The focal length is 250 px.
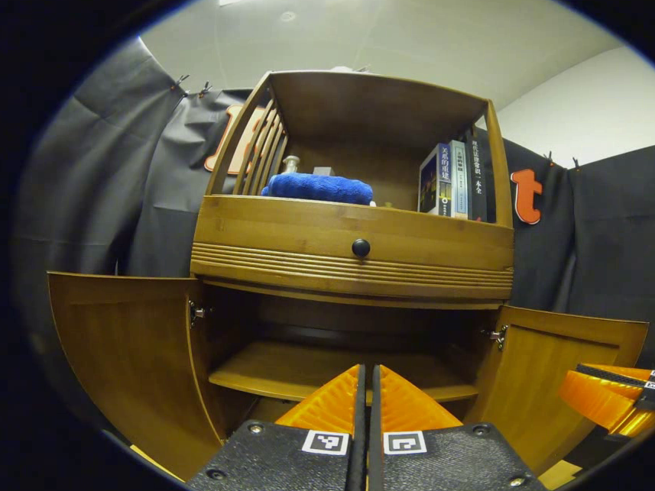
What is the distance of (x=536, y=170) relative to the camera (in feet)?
2.306

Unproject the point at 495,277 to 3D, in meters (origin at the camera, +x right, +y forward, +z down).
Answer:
(0.261, 0.314, 0.057)

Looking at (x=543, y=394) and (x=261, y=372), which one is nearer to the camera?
(x=543, y=394)

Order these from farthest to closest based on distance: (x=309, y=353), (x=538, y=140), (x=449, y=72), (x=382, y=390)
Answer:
(x=449, y=72)
(x=538, y=140)
(x=309, y=353)
(x=382, y=390)

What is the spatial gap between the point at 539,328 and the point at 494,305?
0.357ft

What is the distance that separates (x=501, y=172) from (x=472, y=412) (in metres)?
0.548

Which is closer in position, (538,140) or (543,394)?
(543,394)

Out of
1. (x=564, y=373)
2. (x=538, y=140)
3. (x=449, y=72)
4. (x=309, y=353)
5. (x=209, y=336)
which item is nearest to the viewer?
(x=564, y=373)

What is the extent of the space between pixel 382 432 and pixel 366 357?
1.832 feet

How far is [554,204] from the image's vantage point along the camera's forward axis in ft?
2.207

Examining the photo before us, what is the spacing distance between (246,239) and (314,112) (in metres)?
0.528

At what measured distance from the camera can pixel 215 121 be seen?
2.453ft

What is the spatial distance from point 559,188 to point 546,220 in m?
0.211

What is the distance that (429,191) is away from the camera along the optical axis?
21.52 inches

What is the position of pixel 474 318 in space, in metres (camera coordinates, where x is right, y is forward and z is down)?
(0.285, 0.400, 0.167)

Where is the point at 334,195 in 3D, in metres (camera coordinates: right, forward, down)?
(0.009, 0.382, -0.091)

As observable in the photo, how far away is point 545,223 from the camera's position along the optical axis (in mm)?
680

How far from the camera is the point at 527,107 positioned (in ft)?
3.348

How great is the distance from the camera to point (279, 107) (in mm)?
619

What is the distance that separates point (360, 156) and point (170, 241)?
0.667 m

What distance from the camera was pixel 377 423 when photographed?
0.234 ft

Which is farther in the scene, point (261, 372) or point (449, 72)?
point (449, 72)

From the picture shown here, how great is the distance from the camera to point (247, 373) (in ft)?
1.367
